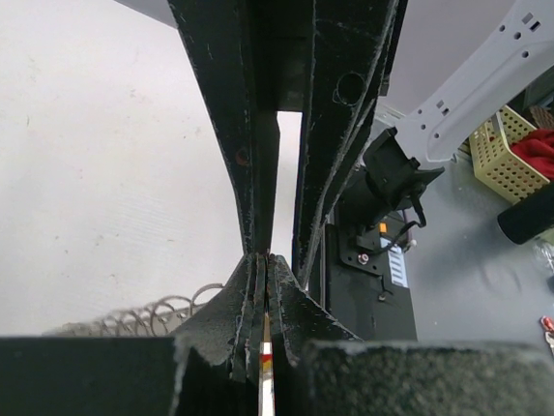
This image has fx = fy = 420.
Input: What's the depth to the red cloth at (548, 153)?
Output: roughly 89.1 centimeters
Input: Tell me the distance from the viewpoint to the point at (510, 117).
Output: roughly 93.5 centimeters
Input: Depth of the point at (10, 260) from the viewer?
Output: roughly 35.6 centimeters
